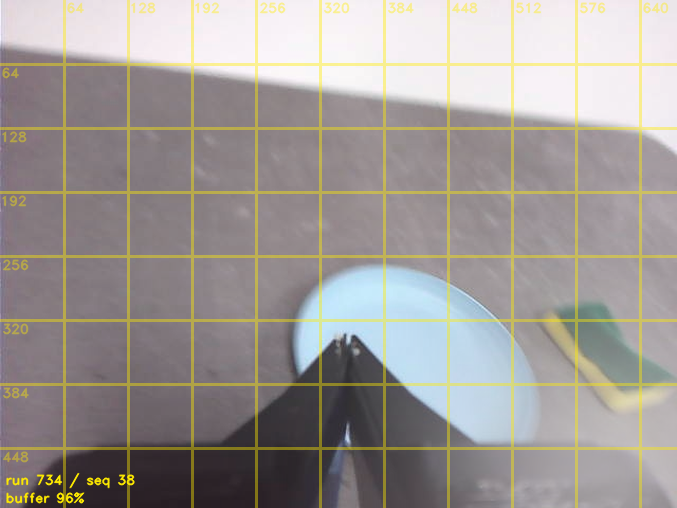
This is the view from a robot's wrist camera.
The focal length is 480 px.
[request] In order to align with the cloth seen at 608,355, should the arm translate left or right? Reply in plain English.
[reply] The cloth seen at 608,355? right.
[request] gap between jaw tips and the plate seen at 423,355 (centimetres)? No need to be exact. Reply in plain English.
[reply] 30 cm, roughly.
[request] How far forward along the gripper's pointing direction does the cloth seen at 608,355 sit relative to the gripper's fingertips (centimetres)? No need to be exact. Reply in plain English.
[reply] Approximately 27 cm.
